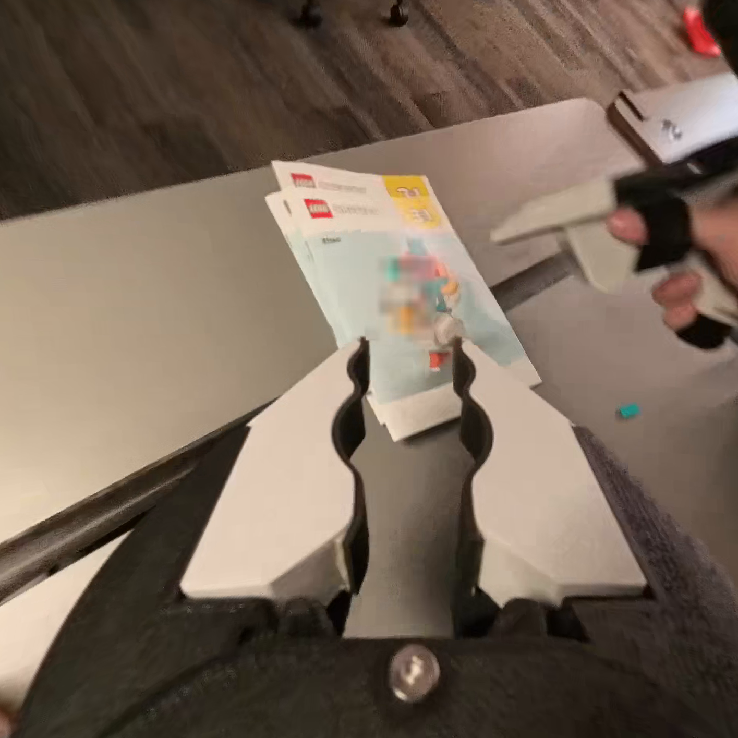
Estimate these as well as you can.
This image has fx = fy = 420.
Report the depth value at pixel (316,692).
Depth: 4.8 centimeters.

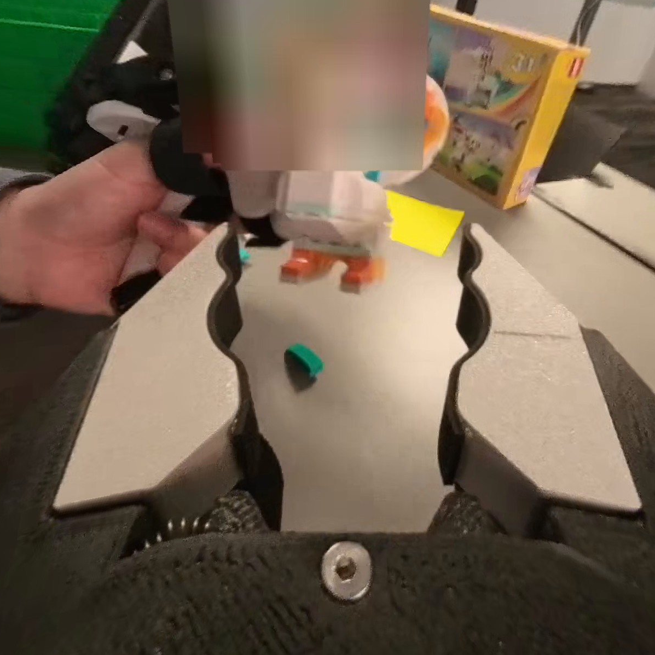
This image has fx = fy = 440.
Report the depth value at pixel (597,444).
Depth: 6.9 centimeters.

